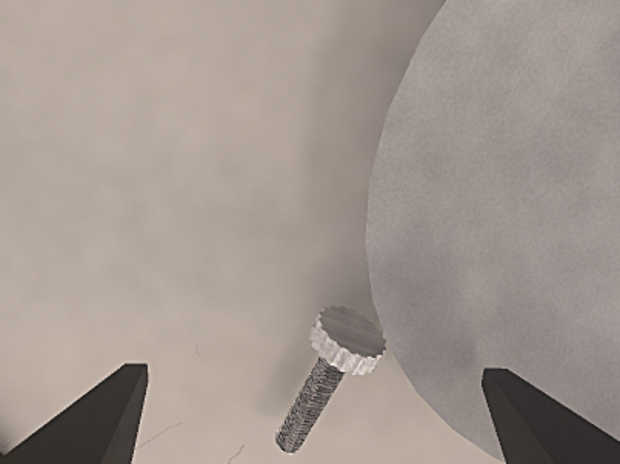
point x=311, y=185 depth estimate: 151 millimeters
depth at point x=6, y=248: 156 millimeters
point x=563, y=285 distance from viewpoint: 162 millimeters
